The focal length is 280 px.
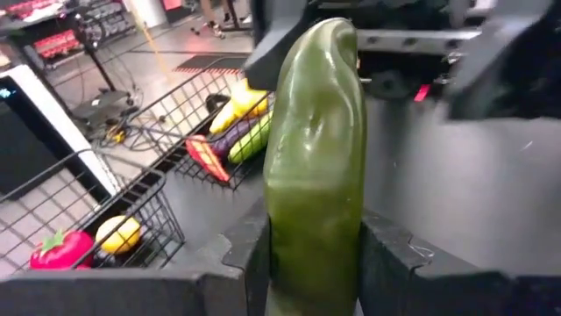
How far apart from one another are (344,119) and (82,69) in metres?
4.69

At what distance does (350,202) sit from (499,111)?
0.245 feet

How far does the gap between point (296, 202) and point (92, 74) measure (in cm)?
464.8

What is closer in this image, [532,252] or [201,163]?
[532,252]

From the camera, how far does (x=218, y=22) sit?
15.512 ft

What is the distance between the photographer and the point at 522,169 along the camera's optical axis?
15.70 inches

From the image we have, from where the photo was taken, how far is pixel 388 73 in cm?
17.0

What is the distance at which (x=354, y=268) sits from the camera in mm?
88

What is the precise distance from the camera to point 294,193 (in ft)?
0.28

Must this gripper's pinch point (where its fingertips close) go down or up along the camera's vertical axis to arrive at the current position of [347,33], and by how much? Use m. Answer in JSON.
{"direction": "up", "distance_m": 0.061}

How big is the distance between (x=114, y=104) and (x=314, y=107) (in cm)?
361.0

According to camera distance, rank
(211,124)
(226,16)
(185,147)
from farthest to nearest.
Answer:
(226,16), (211,124), (185,147)

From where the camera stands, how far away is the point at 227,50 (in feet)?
13.37

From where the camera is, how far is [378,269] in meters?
0.07

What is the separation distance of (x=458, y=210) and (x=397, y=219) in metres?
0.08

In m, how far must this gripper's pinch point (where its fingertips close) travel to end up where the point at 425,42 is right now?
0.11

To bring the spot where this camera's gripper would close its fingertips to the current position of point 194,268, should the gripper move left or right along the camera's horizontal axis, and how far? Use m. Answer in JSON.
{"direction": "left", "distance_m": 0.028}

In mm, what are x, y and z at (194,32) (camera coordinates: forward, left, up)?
(5143, 1618, 2325)

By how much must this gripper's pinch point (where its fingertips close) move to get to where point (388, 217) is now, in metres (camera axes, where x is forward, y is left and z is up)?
(0.275, -0.133, -0.058)

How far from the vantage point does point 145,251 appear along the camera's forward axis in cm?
42.2

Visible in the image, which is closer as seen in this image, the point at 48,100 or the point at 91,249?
the point at 91,249

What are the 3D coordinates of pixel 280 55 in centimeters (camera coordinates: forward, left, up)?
(13.0, 0.1, 4.8)

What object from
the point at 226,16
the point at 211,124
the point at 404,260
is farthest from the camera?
the point at 226,16

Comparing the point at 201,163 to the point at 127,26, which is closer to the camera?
the point at 201,163

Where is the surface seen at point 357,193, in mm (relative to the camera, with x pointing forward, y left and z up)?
(85, -22, -10)

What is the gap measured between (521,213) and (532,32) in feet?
1.12

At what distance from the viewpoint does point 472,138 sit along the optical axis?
46.8 centimetres
